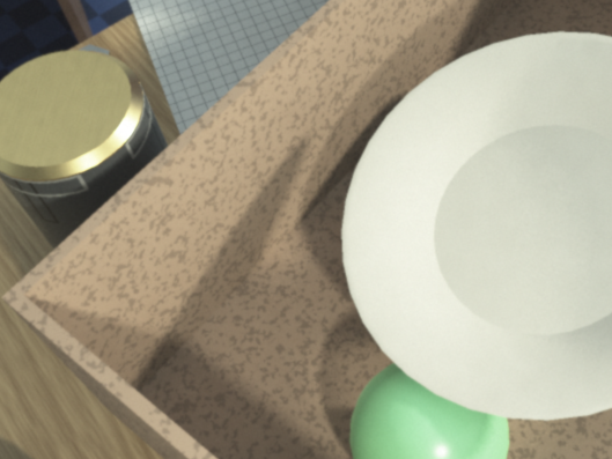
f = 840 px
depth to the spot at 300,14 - 54.6 centimeters.
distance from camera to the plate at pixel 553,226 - 34.6 centimeters.
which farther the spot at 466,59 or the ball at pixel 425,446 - The spot at 466,59.
